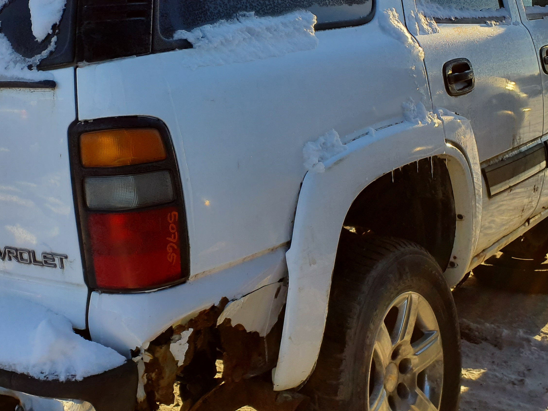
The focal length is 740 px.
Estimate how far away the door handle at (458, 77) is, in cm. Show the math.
Opposite edges: (458, 58), (458, 95)
Real size ≈ 11.4 cm
Size in the image = 95 - 58 = 37 px
Depth = focal length * real size / size in the image = 740 * 11.4 / 37 = 228.0 cm
